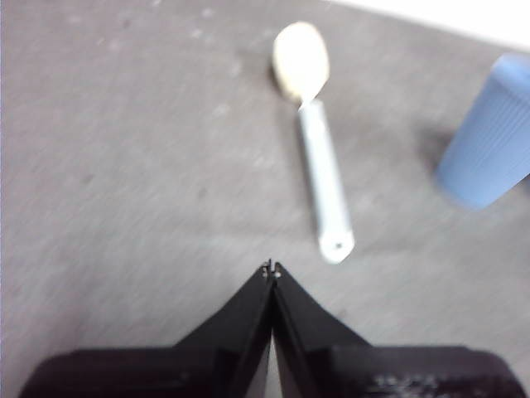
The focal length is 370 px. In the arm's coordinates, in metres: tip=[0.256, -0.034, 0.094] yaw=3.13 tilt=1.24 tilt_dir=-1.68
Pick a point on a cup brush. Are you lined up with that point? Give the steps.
Cup brush: at (301, 61)
Going straight down, the gripper lands at: (226, 375)
Error right in the image ~ 0.037 m
Error up in the image ~ 0.288 m
Image right, in the arm's axes = (cos(yaw), sin(yaw)) = (cos(3.13), sin(3.13)) = (-1.000, 0.012)
Image up, in the arm's axes = (-sin(yaw), cos(yaw)) = (-0.012, -1.000)
Move = error right * image right + error up * image up = 0.037 * (-1.000, 0.012) + 0.288 * (-0.012, -1.000) = (-0.040, -0.288) m
Target = tip + move = (0.256, -0.034) + (-0.040, -0.288) = (0.216, -0.322) m
Length of the move = sqrt((-0.040)**2 + (-0.288)**2) = 0.291 m
Lined up (within 0.02 m)? 0.291 >= 0.02, so no
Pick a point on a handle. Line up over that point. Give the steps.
Handle: at (335, 232)
Going straight down, the gripper lands at: (226, 375)
Error right in the image ~ 0.062 m
Error up in the image ~ 0.095 m
Image right, in the arm's axes = (cos(yaw), sin(yaw)) = (cos(3.13), sin(3.13)) = (-1.000, 0.012)
Image up, in the arm's axes = (-sin(yaw), cos(yaw)) = (-0.012, -1.000)
Move = error right * image right + error up * image up = 0.062 * (-1.000, 0.012) + 0.095 * (-0.012, -1.000) = (-0.063, -0.094) m
Target = tip + move = (0.256, -0.034) + (-0.063, -0.094) = (0.193, -0.128) m
Length of the move = sqrt((-0.063)**2 + (-0.094)**2) = 0.113 m
Already lined up (within 0.02 m)? 0.113 >= 0.02, so no
